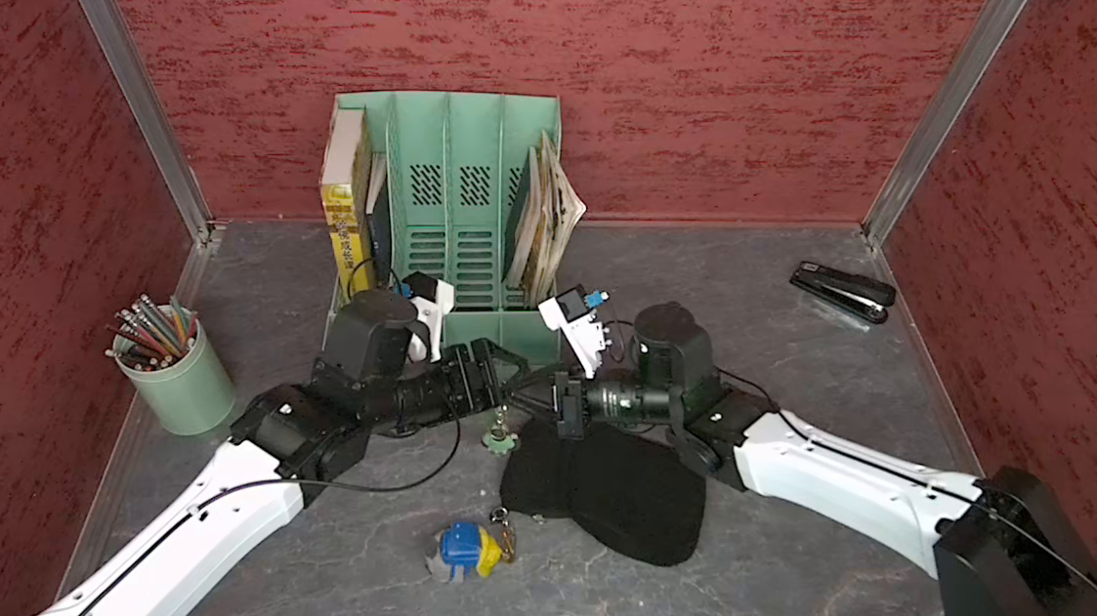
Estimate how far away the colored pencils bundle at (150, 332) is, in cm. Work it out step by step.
Edge pixels: (119, 312), (180, 353)
Physical size ≈ 9.0 cm
Size in the image = sqrt((180 - 119)^2 + (353 - 312)^2) = 73 px
Focal length ≈ 710 px
Depth = focal length * physical size / size in the image = 710 * 9.0 / 73 = 87.5 cm
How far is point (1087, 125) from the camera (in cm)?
82.5
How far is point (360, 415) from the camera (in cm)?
56.6
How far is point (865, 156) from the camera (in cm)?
116.4
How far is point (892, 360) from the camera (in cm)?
107.3
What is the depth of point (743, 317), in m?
1.121
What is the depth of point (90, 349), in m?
0.942
